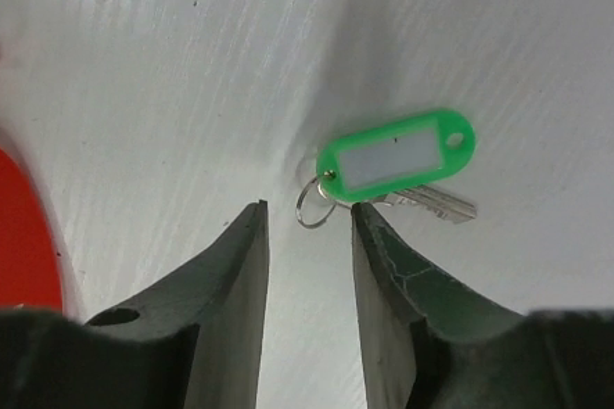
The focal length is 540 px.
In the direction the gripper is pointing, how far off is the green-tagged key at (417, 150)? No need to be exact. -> 23 millimetres.
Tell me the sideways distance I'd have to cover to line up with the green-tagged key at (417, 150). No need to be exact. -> Right by 33 millimetres.
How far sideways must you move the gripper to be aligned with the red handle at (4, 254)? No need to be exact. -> Left by 93 millimetres.
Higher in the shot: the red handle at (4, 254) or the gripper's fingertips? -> The gripper's fingertips.
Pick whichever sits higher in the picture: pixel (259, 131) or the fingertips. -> Pixel (259, 131).
